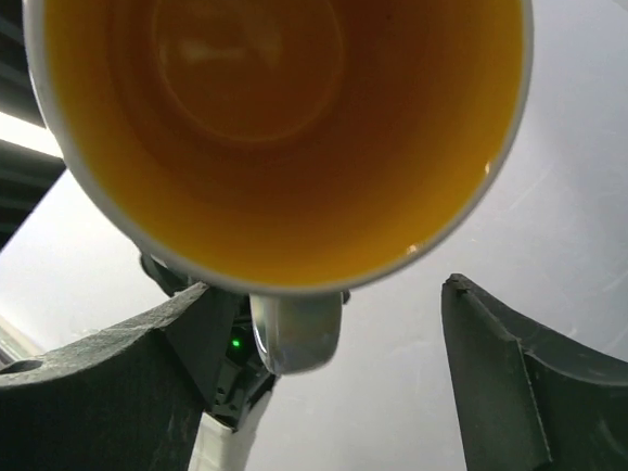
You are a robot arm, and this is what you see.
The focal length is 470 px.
[request] How far from the tips of my gripper is the handle at (296,320)?
[reply] 3.5 cm
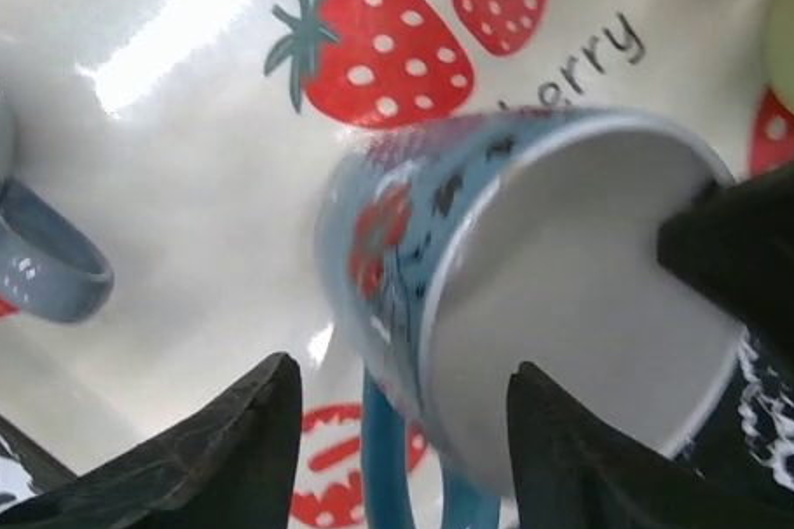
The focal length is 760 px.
[request] How far from the tips of my gripper is the blue-handled mug at (428,254)?
[reply] 2.8 cm
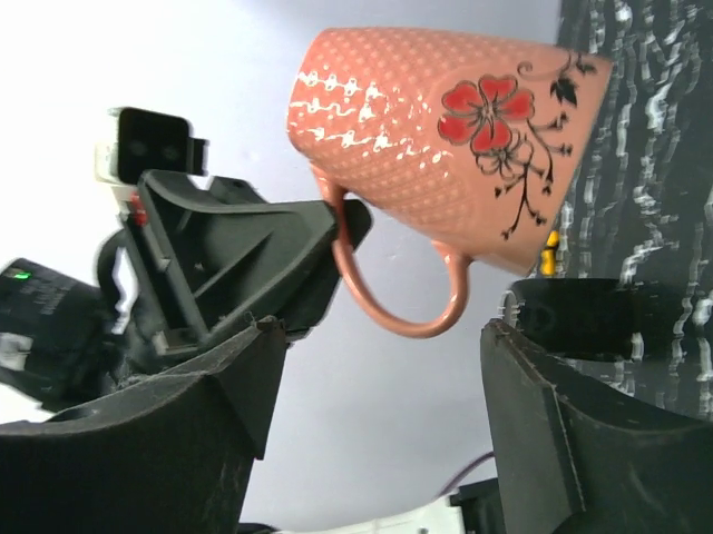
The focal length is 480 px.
[request] How far from the tips of my gripper is the handle at (419,330)?
[reply] 4.7 cm
